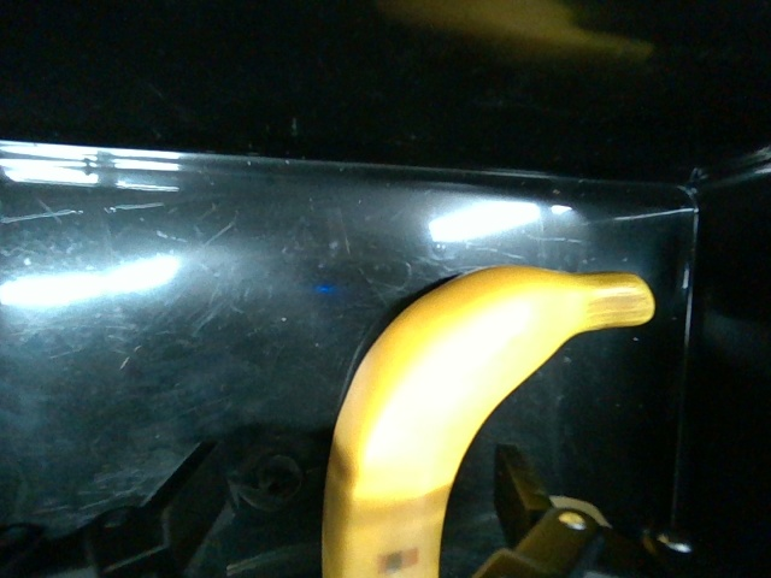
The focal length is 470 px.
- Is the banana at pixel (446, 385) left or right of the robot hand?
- right
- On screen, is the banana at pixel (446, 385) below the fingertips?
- no
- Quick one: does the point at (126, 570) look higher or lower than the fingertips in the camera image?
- lower
